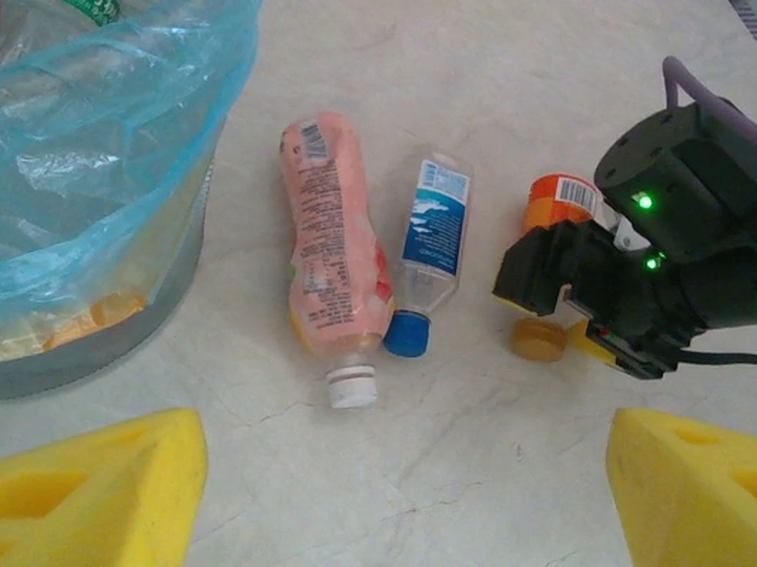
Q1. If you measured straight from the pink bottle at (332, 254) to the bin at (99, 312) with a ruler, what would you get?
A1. 20.8 cm

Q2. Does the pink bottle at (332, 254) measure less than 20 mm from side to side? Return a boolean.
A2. False

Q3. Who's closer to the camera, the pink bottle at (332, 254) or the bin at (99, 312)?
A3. The bin

